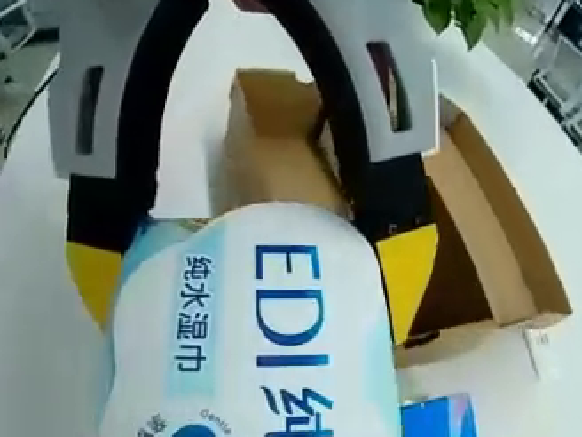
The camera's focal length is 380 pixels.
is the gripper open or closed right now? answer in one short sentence the gripper is open, with its two fingers spread apart.
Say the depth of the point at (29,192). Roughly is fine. 13 in
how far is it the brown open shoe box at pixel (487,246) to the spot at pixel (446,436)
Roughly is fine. 7 in
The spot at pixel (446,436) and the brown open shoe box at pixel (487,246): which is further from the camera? the brown open shoe box
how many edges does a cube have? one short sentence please a cube has 12 edges.
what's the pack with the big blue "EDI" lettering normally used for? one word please cleaning
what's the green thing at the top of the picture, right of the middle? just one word plant
